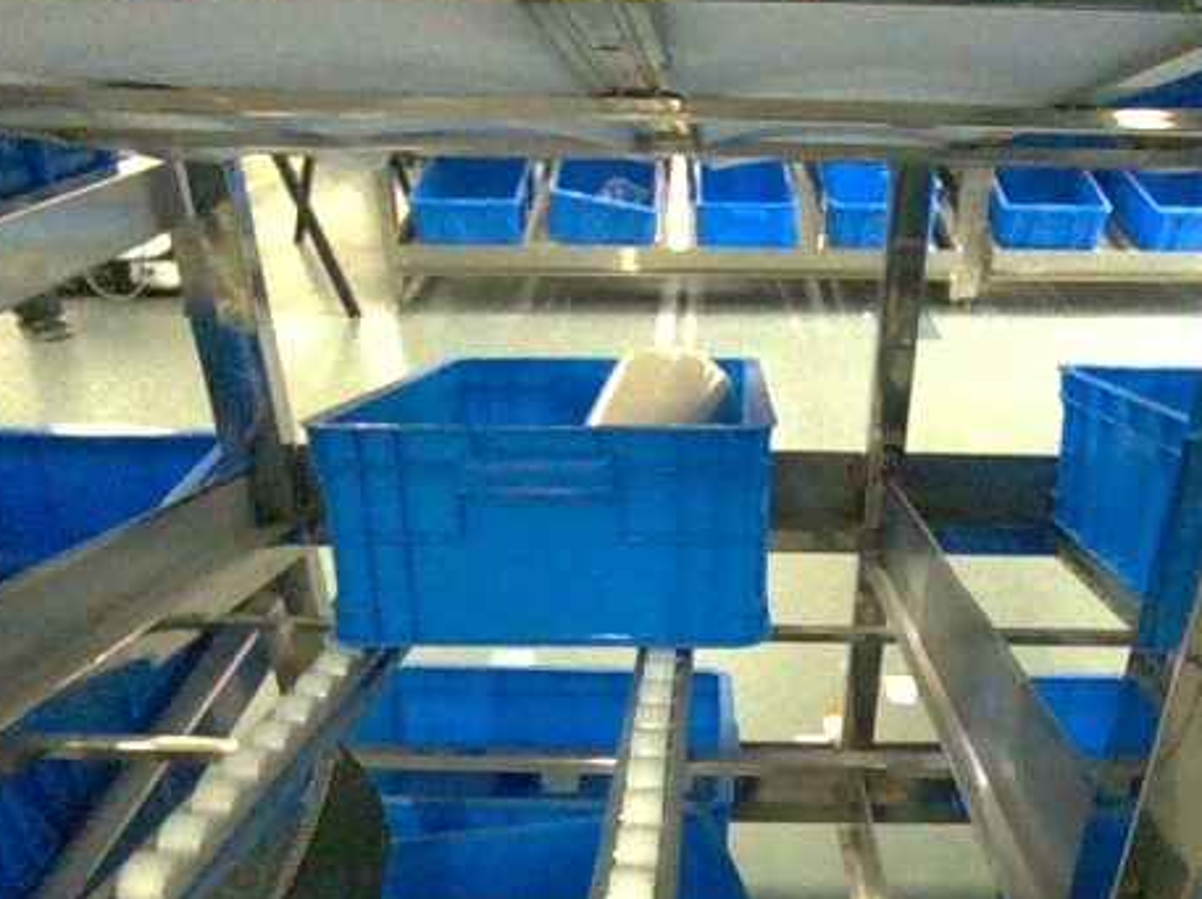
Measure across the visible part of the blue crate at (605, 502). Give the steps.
Actual size ≈ 30.1 cm
Endpoints: (327, 502), (766, 502)
Size in the image = 766 − 327 = 439 px
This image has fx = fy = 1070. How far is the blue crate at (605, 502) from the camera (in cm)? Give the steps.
Distance from the camera = focal length × actual size ÷ size in the image = 1070 × 30.1 ÷ 439 = 73.4 cm
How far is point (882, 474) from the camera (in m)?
1.109
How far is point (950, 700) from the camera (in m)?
0.746
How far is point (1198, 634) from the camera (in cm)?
36.1
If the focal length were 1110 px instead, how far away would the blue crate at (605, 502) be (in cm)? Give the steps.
Distance from the camera = focal length × actual size ÷ size in the image = 1110 × 30.1 ÷ 439 = 76.1 cm
